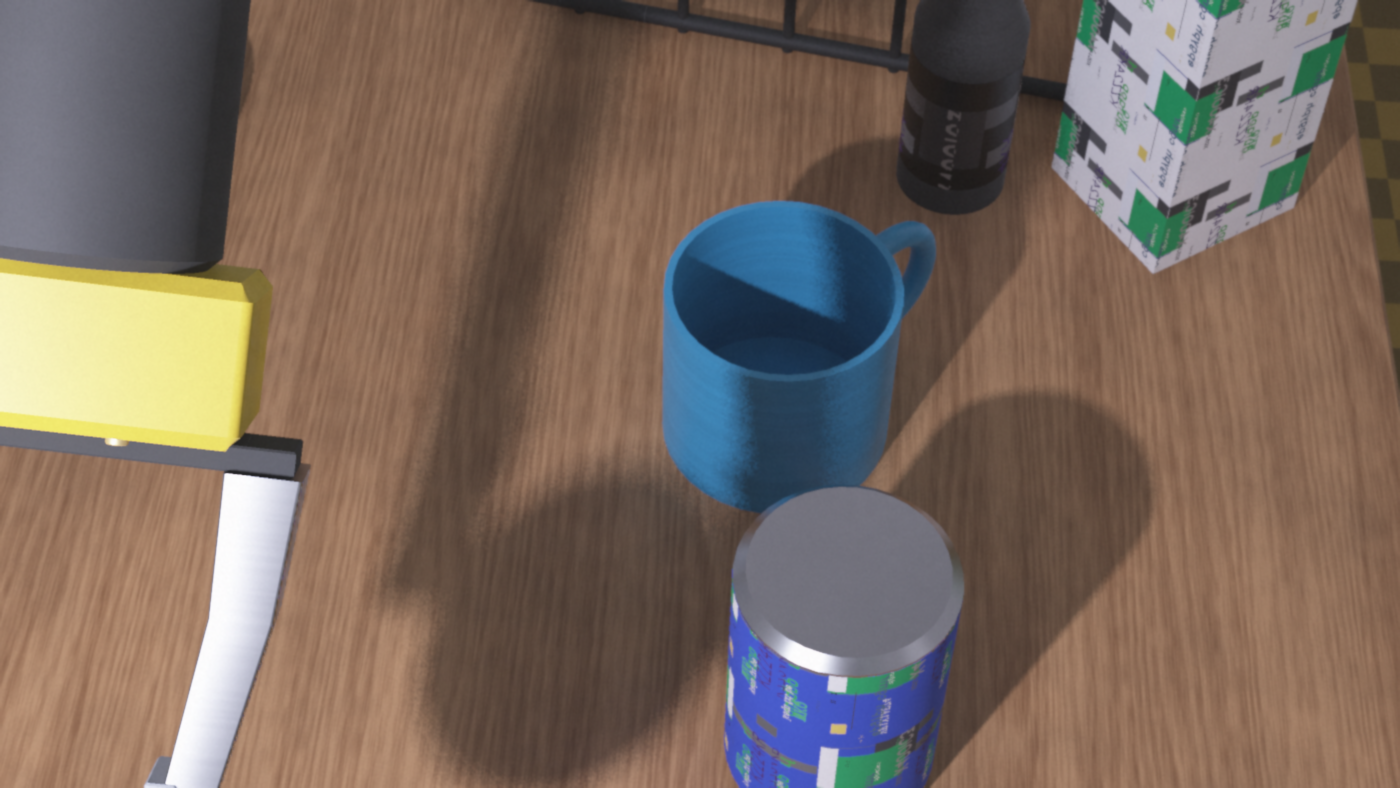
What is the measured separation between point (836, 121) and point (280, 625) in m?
0.34

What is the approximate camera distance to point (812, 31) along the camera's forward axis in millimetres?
1083

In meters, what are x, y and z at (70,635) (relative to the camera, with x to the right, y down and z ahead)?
(-0.229, 0.088, 0.874)

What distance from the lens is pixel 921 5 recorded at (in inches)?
37.63

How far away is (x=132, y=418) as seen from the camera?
0.51m

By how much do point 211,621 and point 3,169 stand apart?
109 millimetres

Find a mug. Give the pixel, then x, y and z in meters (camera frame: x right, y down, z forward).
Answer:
(784, 322), at (0.034, -0.028, 0.956)

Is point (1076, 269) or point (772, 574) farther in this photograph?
point (1076, 269)

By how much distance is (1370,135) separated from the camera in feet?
6.60

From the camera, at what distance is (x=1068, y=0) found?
3.607 feet

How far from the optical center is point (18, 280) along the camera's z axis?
505 millimetres

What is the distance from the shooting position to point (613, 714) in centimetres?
85.7

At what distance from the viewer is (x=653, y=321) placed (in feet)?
3.19

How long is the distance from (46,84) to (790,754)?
0.39 meters

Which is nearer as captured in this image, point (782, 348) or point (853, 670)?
point (853, 670)

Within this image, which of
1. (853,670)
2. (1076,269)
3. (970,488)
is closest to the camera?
(853,670)

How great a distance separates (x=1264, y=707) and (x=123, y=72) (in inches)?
20.54

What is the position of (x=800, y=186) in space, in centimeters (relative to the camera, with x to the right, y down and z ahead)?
(4.3, -8.8, 102.2)
